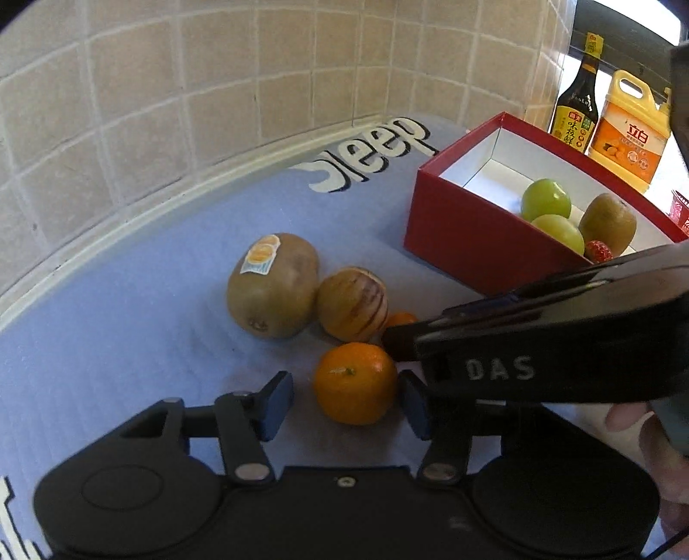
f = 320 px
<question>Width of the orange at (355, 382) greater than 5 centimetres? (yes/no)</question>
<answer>no</answer>
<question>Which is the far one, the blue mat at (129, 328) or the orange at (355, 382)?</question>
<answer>That's the blue mat.</answer>
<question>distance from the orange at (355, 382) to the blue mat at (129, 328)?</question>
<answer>I get 147 millimetres.</answer>
